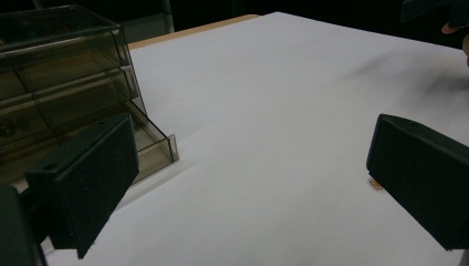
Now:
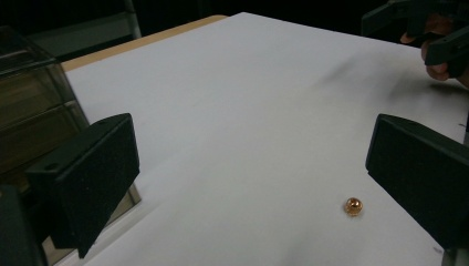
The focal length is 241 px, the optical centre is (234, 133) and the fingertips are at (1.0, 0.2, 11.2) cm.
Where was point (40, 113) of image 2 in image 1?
[98, 73]
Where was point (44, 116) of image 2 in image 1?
[102, 77]
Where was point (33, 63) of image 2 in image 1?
[101, 28]
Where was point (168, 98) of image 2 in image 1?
[204, 80]
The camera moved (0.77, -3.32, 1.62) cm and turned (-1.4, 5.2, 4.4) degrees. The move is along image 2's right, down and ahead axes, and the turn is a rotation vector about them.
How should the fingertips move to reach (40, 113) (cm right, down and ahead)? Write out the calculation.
Match in image 1: (98, 73)
Lens distortion: small
With the camera's turn undone = (98, 73) rotated by (1.4, -5.2, -4.4) degrees = (62, 75)
Parallax in y = 75 - 113 = -38 px
Pixels from centre = 75 - 133 = -58 px
Depth = (focal length · move down - pixels from centre · move ahead) / parallax = (241 · (-3.32) - (-58) · 1.62) / (-38) = (-800.12 - (-93.96)) / (-38) = -706.16 / (-38) = 18.6 cm
Right of the camera ≈ -15.2 cm
Down from the camera ≈ -1.5 cm
Offset = (right, down, depth) - fingertips = (-15.2, -1.5, 18.6) - (1.0, 0.2, 11.2) = (-16.2, -1.7, 7.4) cm
Between the fingers? no
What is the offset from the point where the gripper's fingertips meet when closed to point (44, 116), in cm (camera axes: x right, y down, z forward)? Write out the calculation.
Match in image 1: (102, 77)
Lens distortion: small
With the camera's turn undone = (102, 77) rotated by (1.4, -5.2, -4.4) degrees = (67, 79)
Parallax in y = 79 - 116 = -37 px
Pixels from centre = 79 - 133 = -54 px
Depth = (focal length · move down - pixels from centre · move ahead) / parallax = (241 · (-3.32) - (-54) · 1.62) / (-37) = (-800.12 - (-87.48)) / (-37) = -712.64 / (-37) = 19.3 cm
Right of the camera ≈ -15.4 cm
Down from the camera ≈ -1.3 cm
Offset = (right, down, depth) - fingertips = (-15.4, -1.3, 19.3) - (1.0, 0.2, 11.2) = (-16.4, -1.5, 8.1) cm
Between the fingers? no
